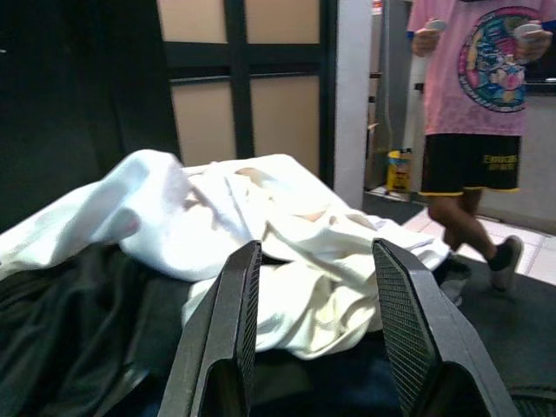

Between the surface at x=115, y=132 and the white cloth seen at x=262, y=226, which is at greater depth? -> The surface at x=115, y=132.
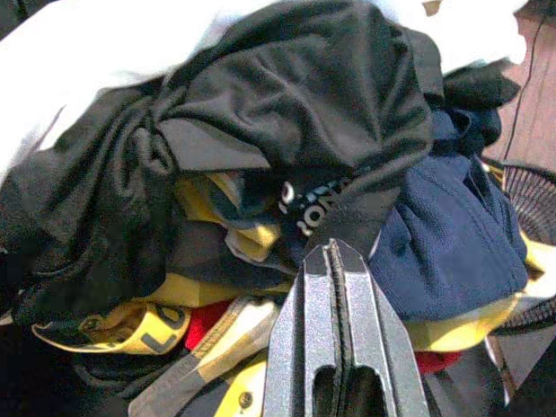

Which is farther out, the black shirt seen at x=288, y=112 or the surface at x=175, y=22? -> The surface at x=175, y=22.
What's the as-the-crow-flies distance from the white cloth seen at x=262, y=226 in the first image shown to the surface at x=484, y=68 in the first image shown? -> 1083 millimetres.
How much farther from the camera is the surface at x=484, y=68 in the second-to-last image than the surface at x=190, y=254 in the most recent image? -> 798 millimetres.
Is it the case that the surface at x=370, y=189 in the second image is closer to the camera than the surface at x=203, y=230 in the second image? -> Yes.
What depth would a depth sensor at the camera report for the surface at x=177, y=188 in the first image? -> 241 millimetres.
